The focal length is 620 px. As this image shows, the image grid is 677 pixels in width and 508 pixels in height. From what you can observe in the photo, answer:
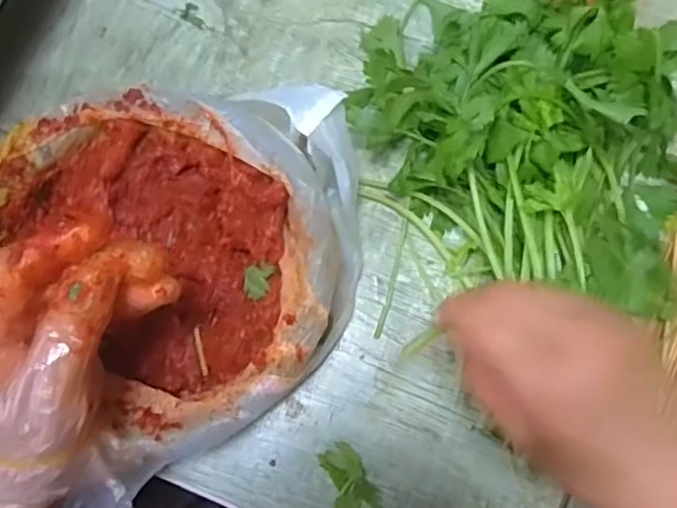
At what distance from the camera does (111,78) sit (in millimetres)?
458

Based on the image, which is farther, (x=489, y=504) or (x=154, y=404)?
(x=489, y=504)

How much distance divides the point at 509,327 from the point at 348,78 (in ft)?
0.83

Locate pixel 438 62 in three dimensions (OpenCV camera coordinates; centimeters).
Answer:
(7.1, -13.6, 43.6)

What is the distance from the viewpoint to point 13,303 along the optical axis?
283 mm

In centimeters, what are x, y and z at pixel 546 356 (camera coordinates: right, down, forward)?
(8.9, 4.4, 26.5)

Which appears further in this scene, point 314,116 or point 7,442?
point 314,116

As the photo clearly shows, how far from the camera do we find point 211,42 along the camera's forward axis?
459 mm

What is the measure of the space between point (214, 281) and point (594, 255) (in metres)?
0.24

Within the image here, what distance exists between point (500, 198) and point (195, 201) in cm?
19.5

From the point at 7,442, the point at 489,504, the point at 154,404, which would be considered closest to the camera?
the point at 7,442

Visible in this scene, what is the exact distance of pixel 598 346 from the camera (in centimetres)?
26.3

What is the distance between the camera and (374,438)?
0.41 m

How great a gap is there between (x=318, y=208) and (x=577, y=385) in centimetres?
17.3

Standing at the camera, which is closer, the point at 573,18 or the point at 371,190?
the point at 573,18

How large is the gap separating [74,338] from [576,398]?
0.22m

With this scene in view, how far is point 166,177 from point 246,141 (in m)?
0.06

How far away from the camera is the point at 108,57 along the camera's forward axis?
0.46m

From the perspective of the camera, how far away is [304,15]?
0.46 metres

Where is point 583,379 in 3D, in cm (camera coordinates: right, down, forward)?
(10.2, 5.2, 26.0)

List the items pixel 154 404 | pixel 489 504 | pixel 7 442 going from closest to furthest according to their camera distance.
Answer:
pixel 7 442, pixel 154 404, pixel 489 504

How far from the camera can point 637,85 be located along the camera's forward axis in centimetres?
39.6

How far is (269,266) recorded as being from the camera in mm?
376
